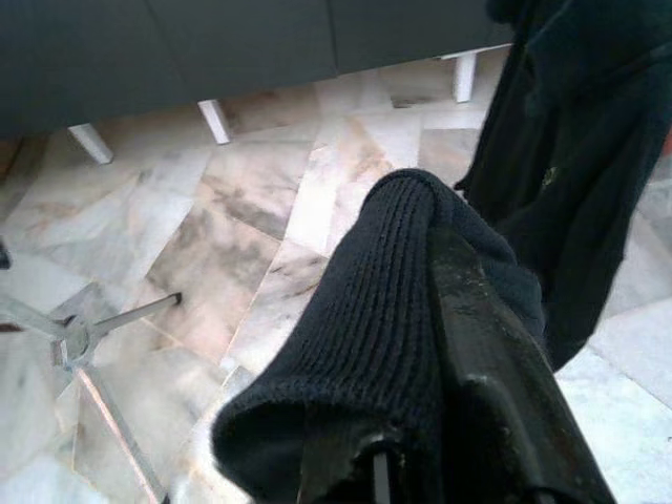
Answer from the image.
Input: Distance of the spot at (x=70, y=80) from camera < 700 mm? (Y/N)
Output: N
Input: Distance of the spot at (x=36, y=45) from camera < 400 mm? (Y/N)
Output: N
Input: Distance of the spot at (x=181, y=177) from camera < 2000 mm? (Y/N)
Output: Y
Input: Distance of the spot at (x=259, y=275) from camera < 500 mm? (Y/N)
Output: N
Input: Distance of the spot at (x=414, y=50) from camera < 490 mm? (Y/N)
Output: N
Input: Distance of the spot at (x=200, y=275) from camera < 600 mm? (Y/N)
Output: N
